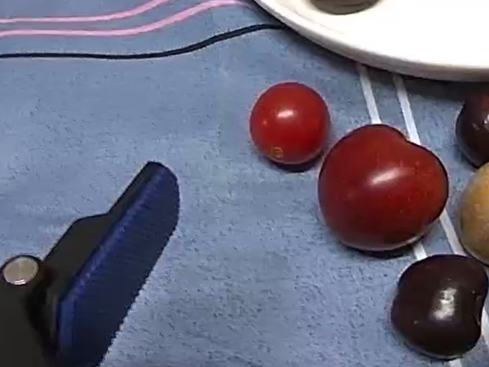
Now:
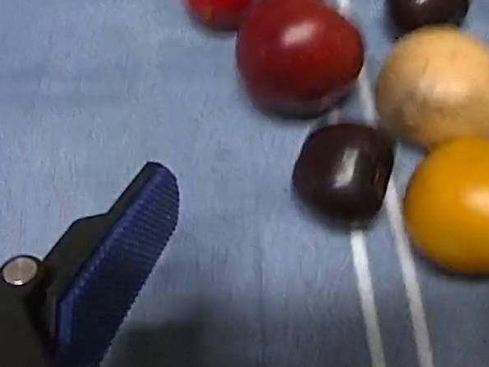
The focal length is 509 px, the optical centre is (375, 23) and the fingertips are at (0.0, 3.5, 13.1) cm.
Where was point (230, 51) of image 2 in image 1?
[309, 190]
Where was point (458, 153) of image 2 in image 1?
out of view
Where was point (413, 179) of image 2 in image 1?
out of view
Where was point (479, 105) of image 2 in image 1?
out of view
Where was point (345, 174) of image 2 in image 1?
[446, 309]
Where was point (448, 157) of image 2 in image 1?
out of view
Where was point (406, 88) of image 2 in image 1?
out of view
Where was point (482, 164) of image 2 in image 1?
out of view
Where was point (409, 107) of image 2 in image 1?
out of view
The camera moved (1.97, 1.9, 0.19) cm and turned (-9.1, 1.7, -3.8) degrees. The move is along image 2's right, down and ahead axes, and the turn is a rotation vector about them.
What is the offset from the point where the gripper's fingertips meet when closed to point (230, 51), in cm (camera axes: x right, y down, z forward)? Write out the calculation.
Same point in image 1: (309, 190)
Lens distortion: small
With the camera's turn undone = (309, 190) rotated by (9.1, -1.7, 3.8) degrees = (288, 100)
Shift in x = 288 - 230 = 58 px
Pixels from centre = 288 - 375 = -87 px
Depth = (focal length * move right - pixels from centre * move ahead) / shift = (509 * 1.97 - (-87) * 0.19) / 58 = (1002.73 - (-16.53)) / 58 = 1019.26 / 58 = 17.6 cm
Right of the camera ~ -5.2 cm
Down from the camera ~ 1.0 cm
From the fingertips = (right, down, depth) - fingertips = (-5.2, 1.0, 17.6) - (0.0, 3.5, 13.1) = (-5.2, -2.5, 4.5) cm
Would closing now pinch that exact spot? no
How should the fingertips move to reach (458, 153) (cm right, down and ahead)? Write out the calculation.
Same point in image 1: out of view, so can't triangulate
Depth ~ 13.0 cm
Right of the camera ~ 2.2 cm
Down from the camera ~ 3.5 cm
From the fingertips = (right, down, depth) - fingertips = (2.2, 3.5, 13.0) - (0.0, 3.5, 13.1) = (2.2, 0.0, -0.1) cm
Would closing now pinch that exact spot? maybe
